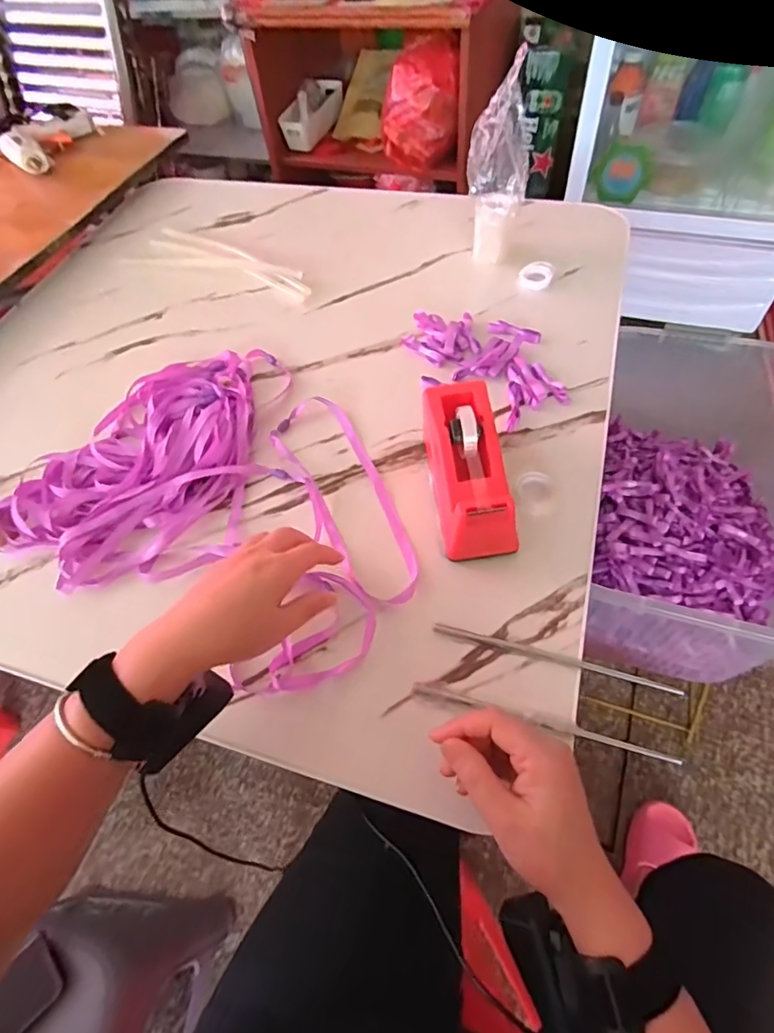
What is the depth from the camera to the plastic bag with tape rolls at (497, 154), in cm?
60.2
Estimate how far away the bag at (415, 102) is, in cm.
137.8
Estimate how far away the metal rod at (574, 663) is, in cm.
39.0
